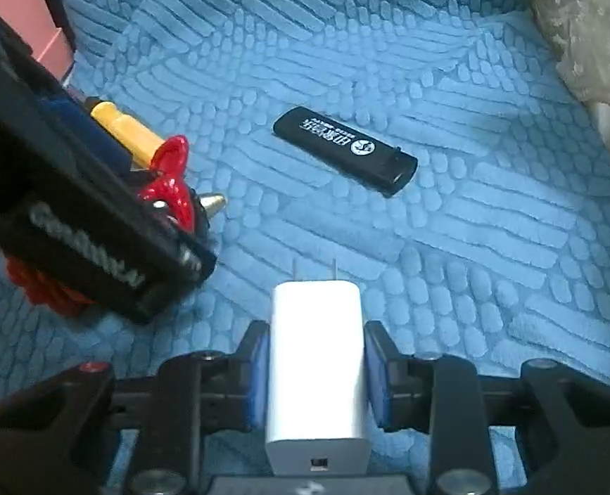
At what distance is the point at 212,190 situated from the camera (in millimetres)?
271

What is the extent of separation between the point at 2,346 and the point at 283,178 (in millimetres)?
169

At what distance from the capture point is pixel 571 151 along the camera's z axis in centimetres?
25.2

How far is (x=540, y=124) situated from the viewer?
0.879ft

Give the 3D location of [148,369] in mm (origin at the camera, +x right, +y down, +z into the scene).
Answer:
(-65, 51, 208)

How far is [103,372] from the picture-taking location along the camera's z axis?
89 millimetres

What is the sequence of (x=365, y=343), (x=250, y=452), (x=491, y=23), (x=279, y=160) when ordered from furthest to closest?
(x=491, y=23) > (x=279, y=160) > (x=250, y=452) > (x=365, y=343)

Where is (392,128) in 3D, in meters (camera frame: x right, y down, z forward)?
(0.048, -0.065, 0.280)

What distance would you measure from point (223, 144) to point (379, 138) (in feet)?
0.293

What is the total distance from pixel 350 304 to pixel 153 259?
5.7 cm

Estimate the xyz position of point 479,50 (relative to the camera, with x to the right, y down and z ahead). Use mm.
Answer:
(115, -128, 313)

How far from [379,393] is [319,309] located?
0.131 feet

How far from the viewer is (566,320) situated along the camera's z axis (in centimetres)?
19.2

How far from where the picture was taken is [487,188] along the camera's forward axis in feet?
0.799

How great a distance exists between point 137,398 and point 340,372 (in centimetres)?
5.7

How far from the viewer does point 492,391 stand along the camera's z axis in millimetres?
89

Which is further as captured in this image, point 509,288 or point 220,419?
point 509,288

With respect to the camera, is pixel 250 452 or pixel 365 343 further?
pixel 250 452

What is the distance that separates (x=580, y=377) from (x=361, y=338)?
65 mm

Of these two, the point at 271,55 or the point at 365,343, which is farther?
the point at 271,55

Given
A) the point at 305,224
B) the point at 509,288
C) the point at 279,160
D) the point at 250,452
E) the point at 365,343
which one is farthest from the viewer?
the point at 279,160

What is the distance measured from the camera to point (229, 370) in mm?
106

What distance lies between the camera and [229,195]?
0.874ft
